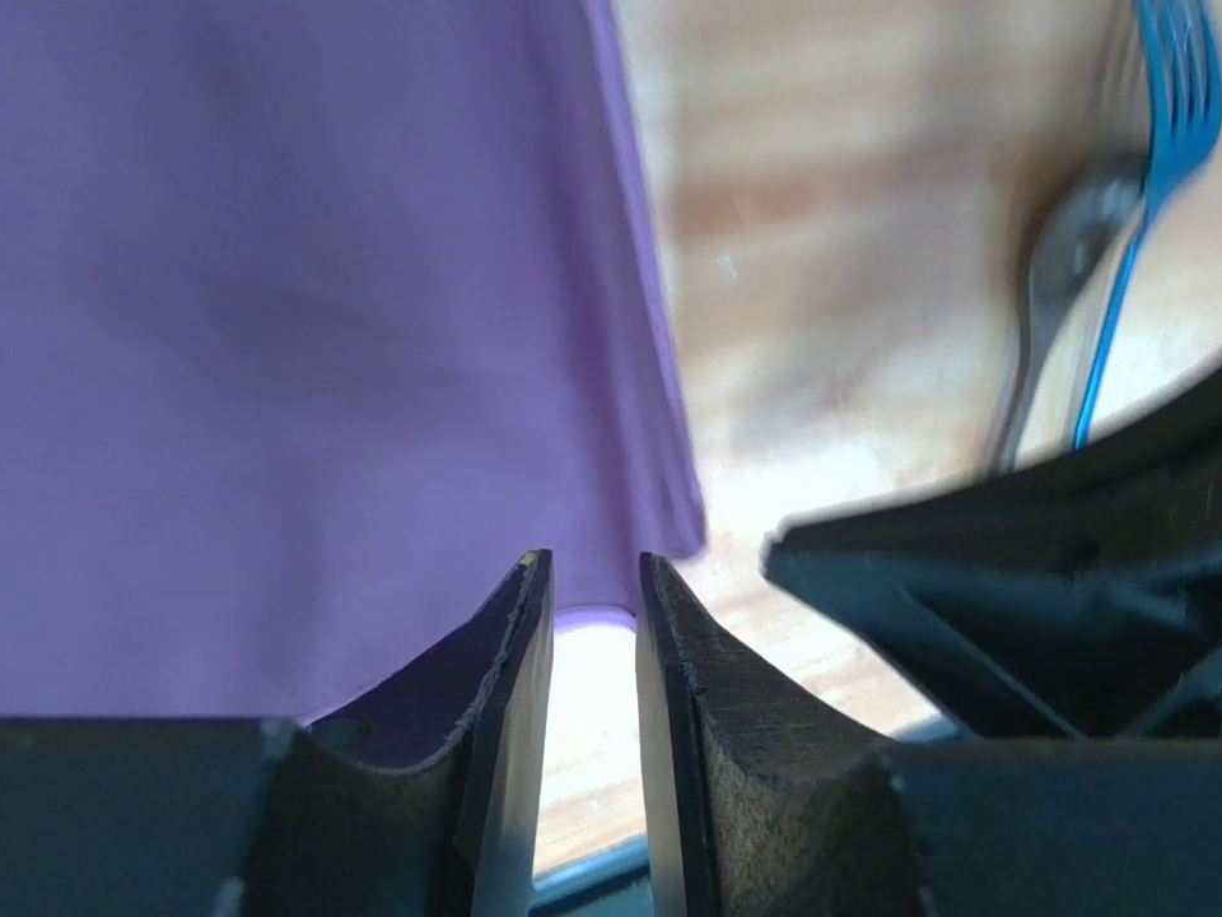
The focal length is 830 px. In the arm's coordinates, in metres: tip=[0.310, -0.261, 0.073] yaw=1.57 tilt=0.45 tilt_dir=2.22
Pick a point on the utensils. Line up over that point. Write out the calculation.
Utensils: at (1111, 210)
Going straight down, the gripper lands at: (499, 401)
Gap right in the image ~ 0.165 m
Gap up in the image ~ 0.033 m
Image right, in the arm's axes = (cos(yaw), sin(yaw)) = (cos(1.57), sin(1.57)) = (0.001, 1.000)
Image up, in the arm's axes = (-sin(yaw), cos(yaw)) = (-1.000, 0.001)
Move = gap right * image right + gap up * image up = 0.165 * (0.001, 1.000) + 0.033 * (-1.000, 0.001) = (-0.033, 0.165) m
New position = tip + move = (0.310, -0.261) + (-0.033, 0.165) = (0.277, -0.096) m
Length of the move = sqrt((-0.033)**2 + 0.165**2) = 0.168 m
Already lined up (within 0.02 m)? 0.168 >= 0.02, so no
